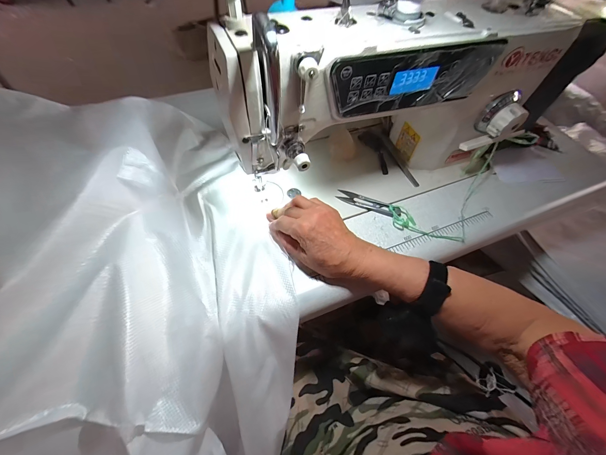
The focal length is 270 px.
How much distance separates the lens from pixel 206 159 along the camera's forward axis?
436mm

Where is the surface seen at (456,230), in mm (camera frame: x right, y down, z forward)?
(223, 5, 388)

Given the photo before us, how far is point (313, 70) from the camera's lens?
221 mm

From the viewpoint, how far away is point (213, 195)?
392 mm

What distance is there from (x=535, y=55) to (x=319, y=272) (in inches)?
14.18

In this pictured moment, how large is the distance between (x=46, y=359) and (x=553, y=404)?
0.435 metres

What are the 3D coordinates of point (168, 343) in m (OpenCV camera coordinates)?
(-0.143, 0.124, 0.284)

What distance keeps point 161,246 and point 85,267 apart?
74mm

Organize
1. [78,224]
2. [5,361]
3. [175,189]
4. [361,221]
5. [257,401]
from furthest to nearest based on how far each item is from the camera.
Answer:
[361,221]
[175,189]
[257,401]
[78,224]
[5,361]

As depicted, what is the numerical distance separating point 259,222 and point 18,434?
0.291 m

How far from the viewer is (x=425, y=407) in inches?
14.86

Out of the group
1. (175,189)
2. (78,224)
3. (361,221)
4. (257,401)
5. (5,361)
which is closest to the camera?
(5,361)

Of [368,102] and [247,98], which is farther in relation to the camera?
[368,102]

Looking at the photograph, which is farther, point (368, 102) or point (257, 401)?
point (257, 401)

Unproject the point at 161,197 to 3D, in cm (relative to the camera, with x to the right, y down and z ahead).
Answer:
(-18.2, -3.9, 34.4)

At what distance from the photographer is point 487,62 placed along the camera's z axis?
292 mm

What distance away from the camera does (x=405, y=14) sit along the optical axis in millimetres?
264

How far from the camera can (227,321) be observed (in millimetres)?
311

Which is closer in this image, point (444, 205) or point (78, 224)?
point (78, 224)

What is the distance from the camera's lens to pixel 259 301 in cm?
32.9

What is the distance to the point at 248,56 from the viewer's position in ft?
0.724

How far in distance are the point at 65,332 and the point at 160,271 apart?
0.095 meters

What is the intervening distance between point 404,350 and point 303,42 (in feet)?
1.602
